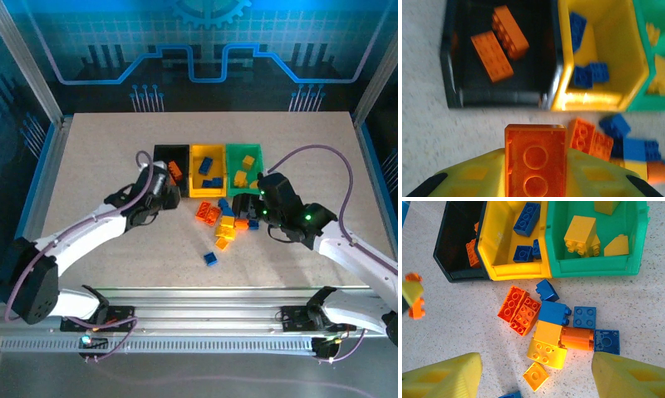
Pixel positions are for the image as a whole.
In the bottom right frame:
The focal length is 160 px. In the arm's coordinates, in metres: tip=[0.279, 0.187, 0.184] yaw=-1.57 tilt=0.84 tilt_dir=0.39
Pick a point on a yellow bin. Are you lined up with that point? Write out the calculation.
Yellow bin: pixel (517, 271)
Where the gripper would land if it went straight down: (580, 354)
Gap right in the picture ~ -0.089 m
Gap up in the picture ~ 0.138 m
Picture right, in the arm's axes = (cos(yaw), sin(yaw)) = (cos(-1.57), sin(-1.57)) = (0.001, -1.000)
Picture up, in the arm's axes = (-sin(yaw), cos(yaw)) = (1.000, 0.001)
Move = gap right * picture right + gap up * picture up = -0.089 * (0.001, -1.000) + 0.138 * (1.000, 0.001) = (0.138, 0.089) m
Goal = tip + move = (0.279, 0.187) + (0.138, 0.089) = (0.417, 0.276) m
Length of the move = sqrt(0.138**2 + 0.089**2) = 0.164 m
Lined up (within 0.02 m)? 0.164 >= 0.02, so no
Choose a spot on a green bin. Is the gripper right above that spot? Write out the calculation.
Green bin: pixel (591, 268)
Where the gripper would land if it went straight down: (580, 354)
Gap right in the picture ~ 0.031 m
Gap up in the picture ~ 0.117 m
Picture right, in the arm's axes = (cos(yaw), sin(yaw)) = (cos(-1.57), sin(-1.57)) = (0.001, -1.000)
Picture up, in the arm's axes = (-sin(yaw), cos(yaw)) = (1.000, 0.001)
Move = gap right * picture right + gap up * picture up = 0.031 * (0.001, -1.000) + 0.117 * (1.000, 0.001) = (0.117, -0.031) m
Goal = tip + move = (0.279, 0.187) + (0.117, -0.031) = (0.396, 0.156) m
Length of the move = sqrt(0.117**2 + (-0.031)**2) = 0.121 m
Lined up (within 0.02 m)? 0.121 >= 0.02, so no
